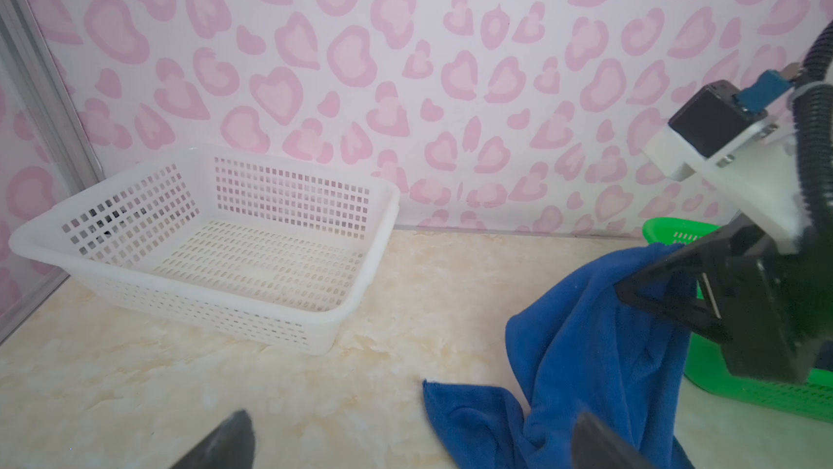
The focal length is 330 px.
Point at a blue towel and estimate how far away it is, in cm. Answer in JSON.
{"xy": [594, 356], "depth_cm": 27.0}
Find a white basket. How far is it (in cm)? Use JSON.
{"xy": [237, 242], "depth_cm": 49.4}
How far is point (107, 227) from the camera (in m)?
0.392
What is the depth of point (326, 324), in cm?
28.0
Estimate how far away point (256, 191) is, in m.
0.514
